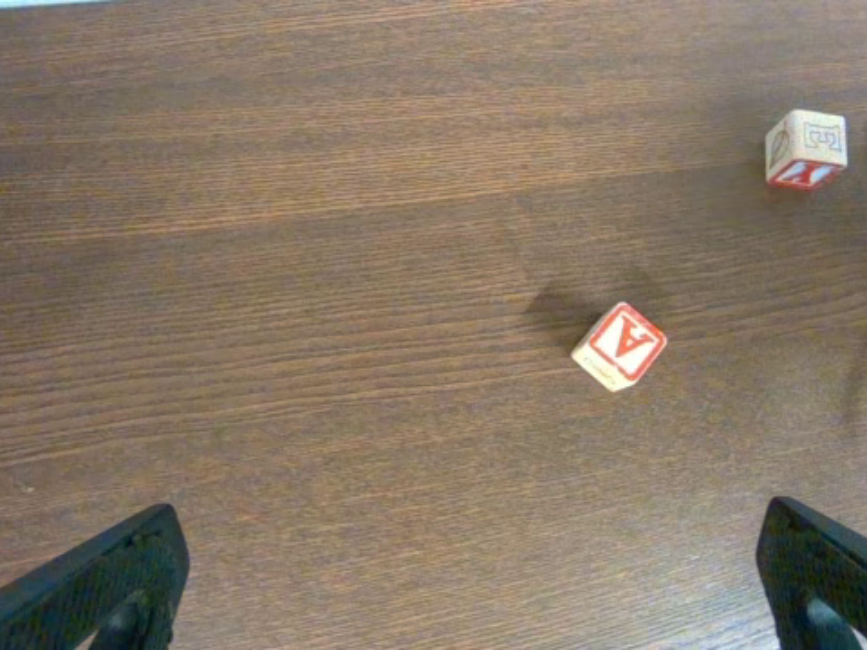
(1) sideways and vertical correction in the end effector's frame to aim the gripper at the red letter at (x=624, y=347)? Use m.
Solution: The sideways and vertical offset from the gripper's axis to the red letter at (x=624, y=347) is 0.071 meters to the right and 0.060 meters down.
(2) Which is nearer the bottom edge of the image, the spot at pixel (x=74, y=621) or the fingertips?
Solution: The spot at pixel (x=74, y=621) is nearer the bottom of the image than the fingertips.
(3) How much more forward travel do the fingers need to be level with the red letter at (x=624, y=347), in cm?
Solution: The forward distance from the fingertips along the gripper's axis to the red letter at (x=624, y=347) is 17.6 centimeters.
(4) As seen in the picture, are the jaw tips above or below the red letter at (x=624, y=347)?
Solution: The jaw tips appear below the red letter at (x=624, y=347) in the picture.
